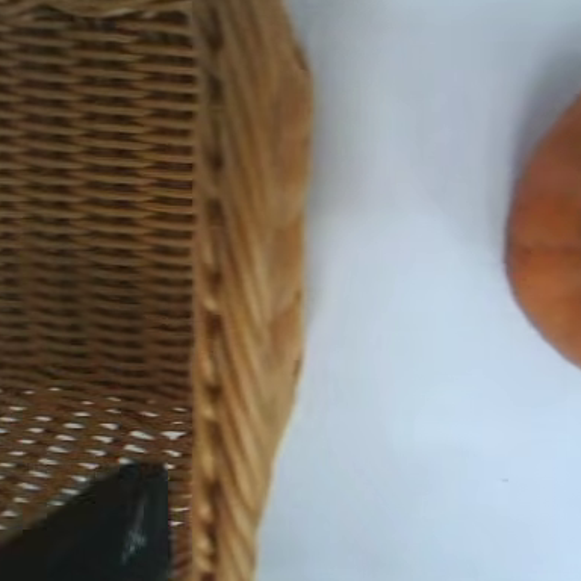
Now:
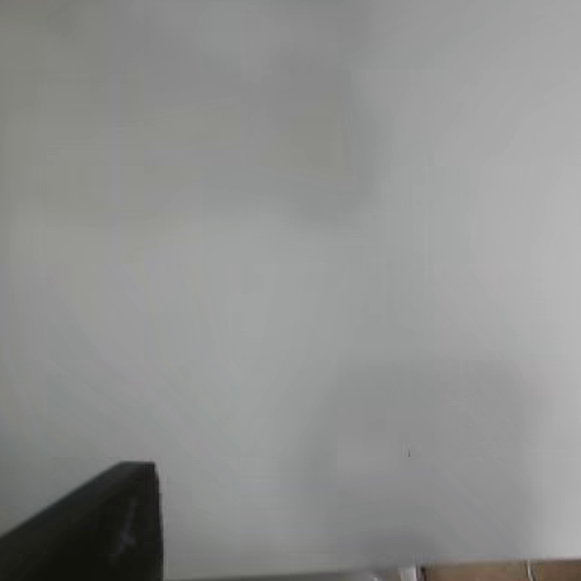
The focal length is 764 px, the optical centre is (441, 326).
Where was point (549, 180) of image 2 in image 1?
out of view
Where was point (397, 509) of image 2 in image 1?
out of view
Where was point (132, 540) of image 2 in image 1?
on the gripper
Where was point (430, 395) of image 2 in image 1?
out of view
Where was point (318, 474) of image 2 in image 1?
out of view
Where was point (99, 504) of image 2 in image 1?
on the gripper
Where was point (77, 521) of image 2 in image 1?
on the gripper
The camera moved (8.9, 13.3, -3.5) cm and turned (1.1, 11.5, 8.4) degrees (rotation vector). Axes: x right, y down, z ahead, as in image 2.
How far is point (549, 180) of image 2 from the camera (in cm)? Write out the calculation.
Same point in image 1: out of view, so can't triangulate
Estimated depth ≈ 32.3 cm
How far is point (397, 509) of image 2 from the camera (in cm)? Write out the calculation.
Same point in image 1: out of view, so can't triangulate
Estimated depth ≈ 37.4 cm
